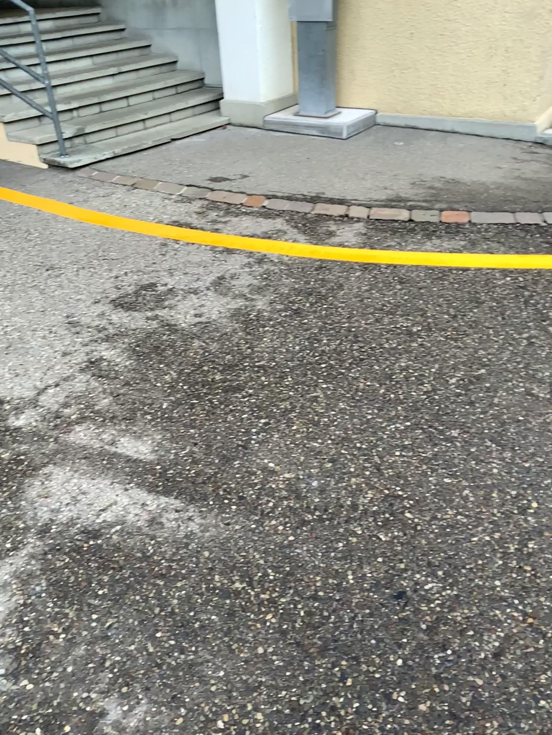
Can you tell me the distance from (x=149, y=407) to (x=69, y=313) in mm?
883

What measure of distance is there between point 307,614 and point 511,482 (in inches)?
31.1

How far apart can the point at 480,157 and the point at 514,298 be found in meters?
2.32

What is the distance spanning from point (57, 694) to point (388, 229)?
9.63 feet

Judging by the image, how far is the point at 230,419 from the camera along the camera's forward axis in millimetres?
2227

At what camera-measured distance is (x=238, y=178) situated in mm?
4430

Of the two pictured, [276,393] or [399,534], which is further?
[276,393]

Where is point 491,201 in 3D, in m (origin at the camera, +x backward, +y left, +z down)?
(-3.94, -1.40, -1.03)

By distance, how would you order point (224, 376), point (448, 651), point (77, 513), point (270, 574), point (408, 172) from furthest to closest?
1. point (408, 172)
2. point (224, 376)
3. point (77, 513)
4. point (270, 574)
5. point (448, 651)

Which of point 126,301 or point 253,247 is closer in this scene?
point 126,301

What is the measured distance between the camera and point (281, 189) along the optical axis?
4.20 metres

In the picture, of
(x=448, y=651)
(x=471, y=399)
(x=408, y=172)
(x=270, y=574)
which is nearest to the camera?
(x=448, y=651)

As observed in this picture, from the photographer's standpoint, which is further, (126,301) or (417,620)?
(126,301)

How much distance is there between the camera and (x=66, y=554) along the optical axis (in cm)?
175

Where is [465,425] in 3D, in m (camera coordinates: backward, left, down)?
(-2.16, -0.68, 0.23)

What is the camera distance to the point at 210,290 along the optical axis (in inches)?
121

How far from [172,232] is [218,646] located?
8.64 feet

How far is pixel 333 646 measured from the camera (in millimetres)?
1501

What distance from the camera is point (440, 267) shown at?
321 cm

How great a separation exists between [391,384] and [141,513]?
1.07m

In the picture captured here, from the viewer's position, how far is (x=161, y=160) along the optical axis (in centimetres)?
484

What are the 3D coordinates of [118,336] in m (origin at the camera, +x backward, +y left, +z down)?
(-2.70, 0.70, -0.11)

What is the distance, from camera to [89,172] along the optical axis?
464 centimetres
